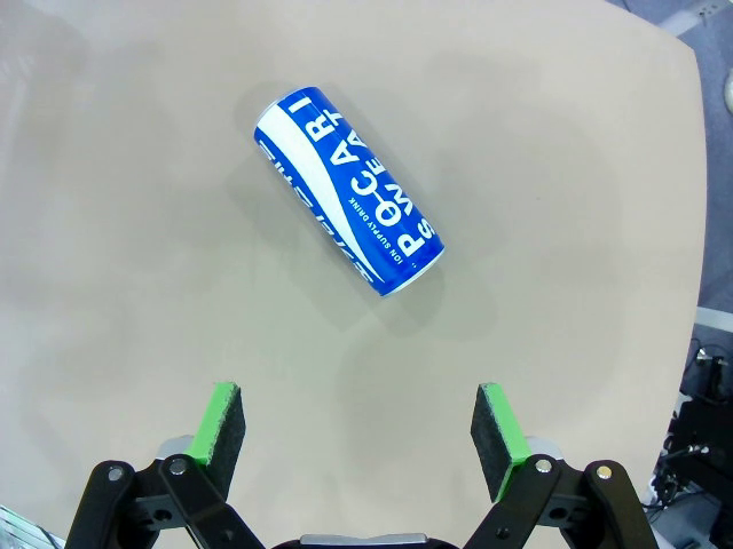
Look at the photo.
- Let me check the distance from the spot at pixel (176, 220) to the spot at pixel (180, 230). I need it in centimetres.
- 0.8 cm.
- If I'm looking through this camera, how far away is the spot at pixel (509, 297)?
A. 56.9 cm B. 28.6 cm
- B
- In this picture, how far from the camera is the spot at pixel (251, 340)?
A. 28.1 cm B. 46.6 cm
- A
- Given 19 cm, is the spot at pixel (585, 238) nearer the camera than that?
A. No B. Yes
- A
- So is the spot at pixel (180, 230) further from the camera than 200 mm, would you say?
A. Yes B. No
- A
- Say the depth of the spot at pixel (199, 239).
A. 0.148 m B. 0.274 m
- B
